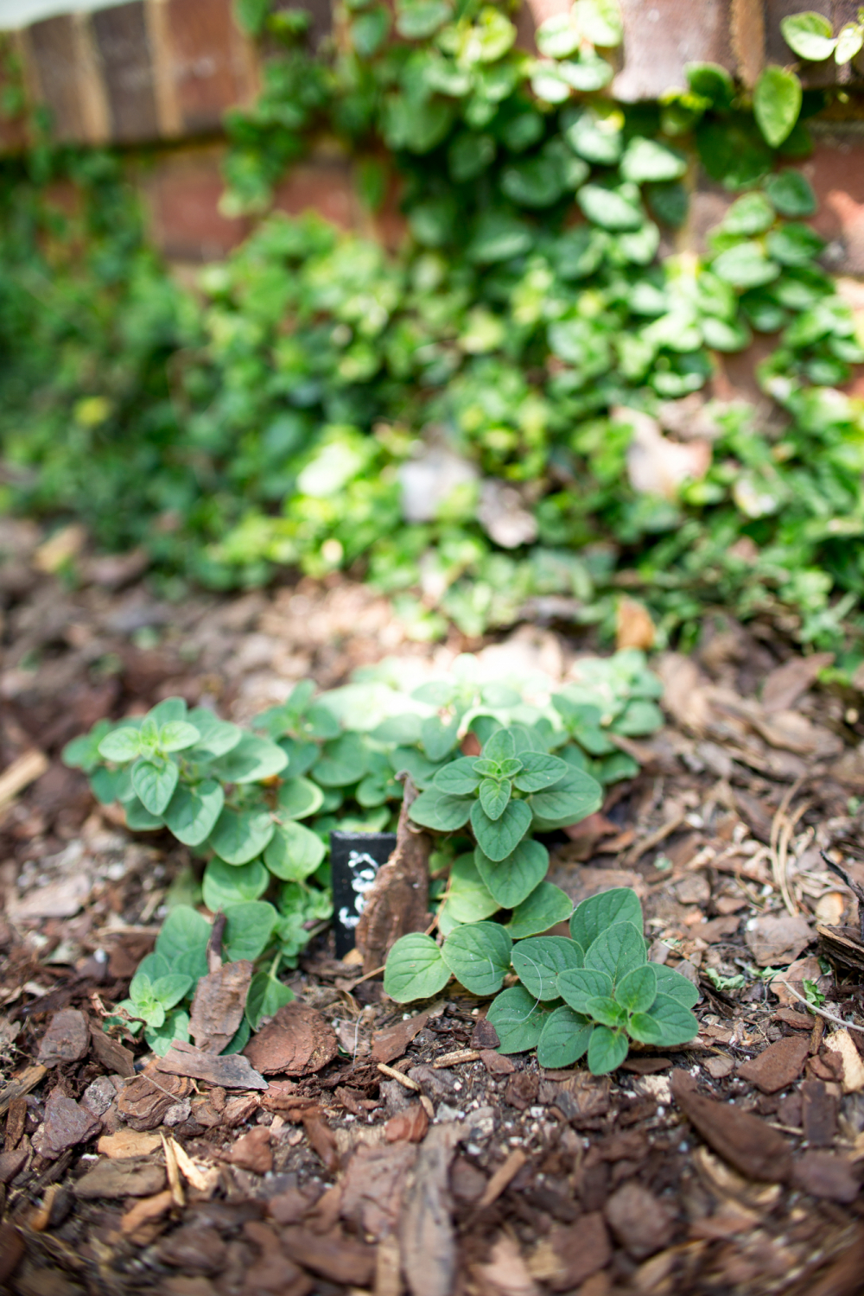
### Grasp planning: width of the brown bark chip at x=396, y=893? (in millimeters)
21 mm

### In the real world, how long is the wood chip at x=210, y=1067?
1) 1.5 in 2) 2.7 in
1

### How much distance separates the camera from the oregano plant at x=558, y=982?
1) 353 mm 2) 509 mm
1

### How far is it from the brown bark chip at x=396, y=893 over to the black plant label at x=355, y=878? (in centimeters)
1.9 cm

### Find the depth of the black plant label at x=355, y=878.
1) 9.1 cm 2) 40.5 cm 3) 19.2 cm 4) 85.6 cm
2

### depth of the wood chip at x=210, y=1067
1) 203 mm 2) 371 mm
2

